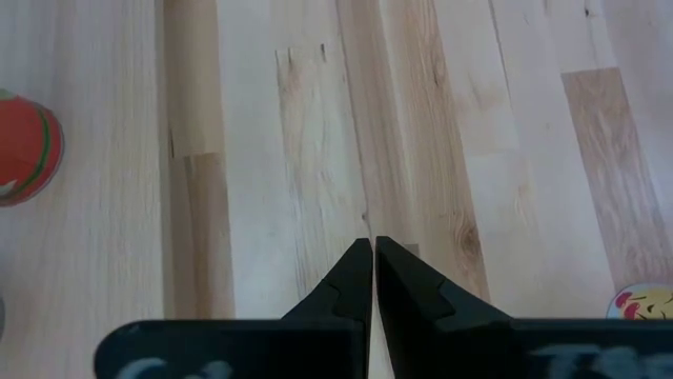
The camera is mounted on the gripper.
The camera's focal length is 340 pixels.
* **point (433, 40) z distance from camera:** 26.6 centimetres.
* **range to point (548, 179):** 24.6 centimetres.
* **point (237, 167) depth estimate:** 24.8 centimetres.
* **point (13, 206) depth estimate:** 19.8 centimetres.
* **Euclidean distance point (548, 179) to point (237, 167):** 22.7 centimetres.
* **point (359, 251) observed depth:** 9.3 centimetres.
